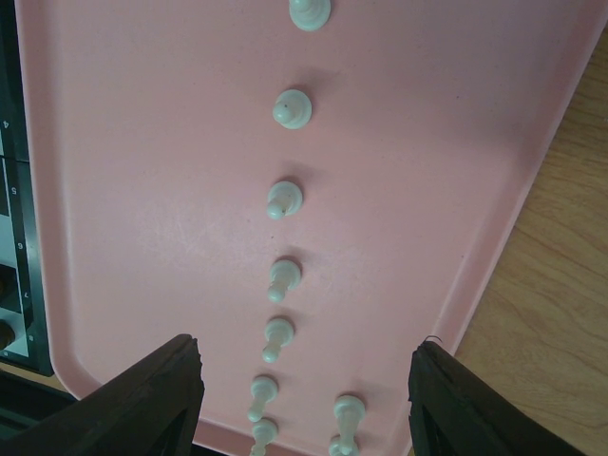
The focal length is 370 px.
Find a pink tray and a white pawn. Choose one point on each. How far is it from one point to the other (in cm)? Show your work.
Pink tray: pixel (159, 149), depth: about 17.7 cm
White pawn: pixel (264, 389), depth: about 21.3 cm
Gap in the image plane: about 13.8 cm
Depth gap = 21.3 - 17.7 = 3.6 cm
Straight-line distance = sqrt(gap in the image plane^2 + depth gap^2) = sqrt(13.8^2 + 3.6^2) = 14.3 cm
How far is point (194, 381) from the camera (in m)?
0.087
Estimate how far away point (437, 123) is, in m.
0.150
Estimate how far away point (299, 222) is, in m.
0.177
